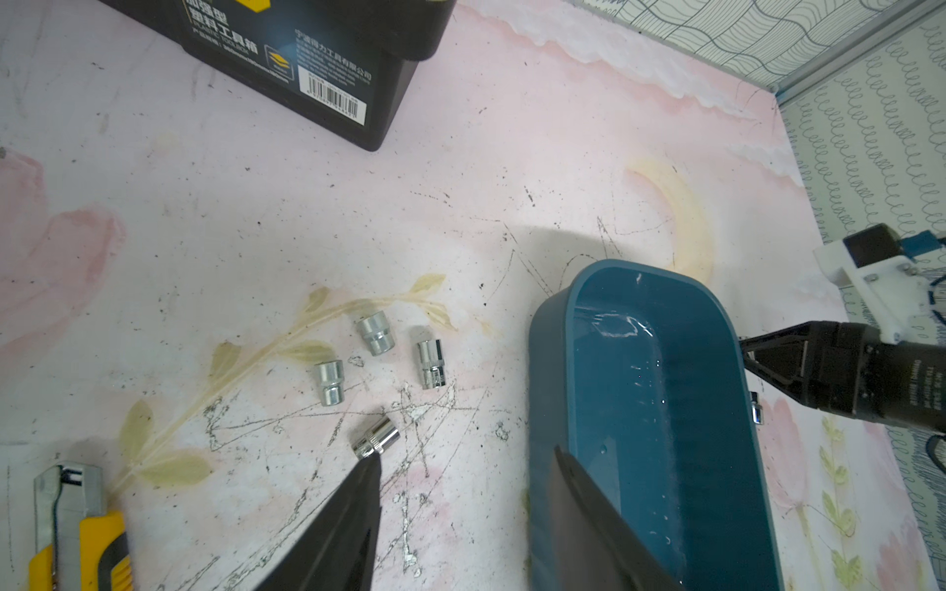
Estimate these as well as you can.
Prompt: my fingertips and the small socket seen at 372,327: how far apart, in centimetres? Number only.
Response: 12.8

Prompt: Where does the yellow utility knife sit relative to the end effector, in its frame, along all three axes, in centimetres?
Response: left 16.0 / down 6.9 / forward 1.2

